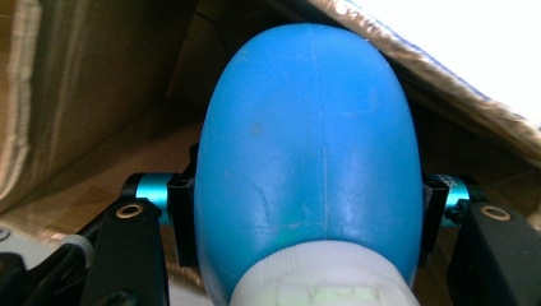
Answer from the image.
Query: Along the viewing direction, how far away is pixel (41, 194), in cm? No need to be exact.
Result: roughly 9 cm
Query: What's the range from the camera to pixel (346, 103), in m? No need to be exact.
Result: roughly 0.07 m
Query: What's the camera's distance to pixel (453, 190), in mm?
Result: roughly 86 mm
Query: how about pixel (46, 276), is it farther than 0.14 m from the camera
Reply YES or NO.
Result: NO
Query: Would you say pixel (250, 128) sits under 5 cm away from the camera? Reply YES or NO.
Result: NO
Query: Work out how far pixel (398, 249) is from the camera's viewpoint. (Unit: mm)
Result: roughly 65 mm
